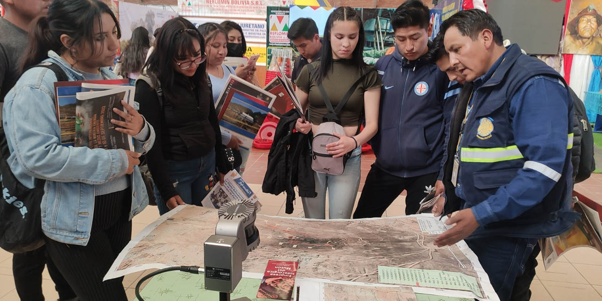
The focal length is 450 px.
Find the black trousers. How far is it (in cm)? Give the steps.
Position in the image: (389, 191)
Edges: (358, 201), (436, 180)
Span in pixels = sqrt((436 - 358)^2 + (201 - 180)^2) = 81 px
Actual span ≈ 39.0 cm
Distance = focal length * actual span / span in pixels = 450 * 39.0 / 81 = 216.7 cm
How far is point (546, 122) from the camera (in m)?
1.292
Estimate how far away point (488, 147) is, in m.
1.412
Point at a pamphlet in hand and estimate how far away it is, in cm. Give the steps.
Position in the image: (243, 111)
Edges: (240, 77), (244, 164)
Span in pixels = sqrt((244 - 240)^2 + (164 - 77)^2) = 87 px
Actual span ≈ 42.0 cm
Distance = focal length * actual span / span in pixels = 450 * 42.0 / 87 = 217.2 cm
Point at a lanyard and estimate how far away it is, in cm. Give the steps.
Position in the image: (464, 122)
Edges: (455, 156), (473, 90)
Span in pixels = sqrt((473 - 455)^2 + (156 - 90)^2) = 68 px
Actual span ≈ 23.6 cm
Distance = focal length * actual span / span in pixels = 450 * 23.6 / 68 = 156.2 cm
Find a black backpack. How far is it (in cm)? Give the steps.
Position in the image: (585, 141)
Edges: (572, 89), (586, 178)
Span in pixels = sqrt((586 - 572)^2 + (178 - 89)^2) = 90 px
Actual span ≈ 33.3 cm
Distance = focal length * actual span / span in pixels = 450 * 33.3 / 90 = 166.5 cm
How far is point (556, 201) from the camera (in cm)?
139.0
